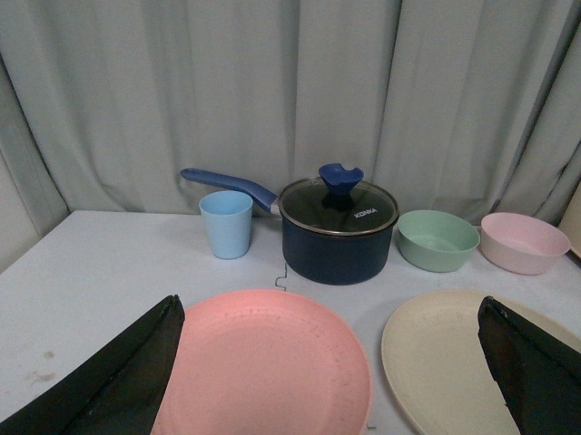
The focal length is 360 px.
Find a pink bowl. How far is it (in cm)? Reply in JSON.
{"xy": [525, 236], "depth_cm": 60.0}
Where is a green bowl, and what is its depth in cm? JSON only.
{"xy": [437, 240], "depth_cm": 60.0}
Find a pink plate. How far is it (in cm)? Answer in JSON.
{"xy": [269, 362], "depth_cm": 38.7}
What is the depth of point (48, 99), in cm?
52.6
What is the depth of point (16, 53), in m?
0.49
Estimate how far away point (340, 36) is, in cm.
46.3
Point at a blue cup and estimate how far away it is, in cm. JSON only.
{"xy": [234, 237], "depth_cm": 52.6}
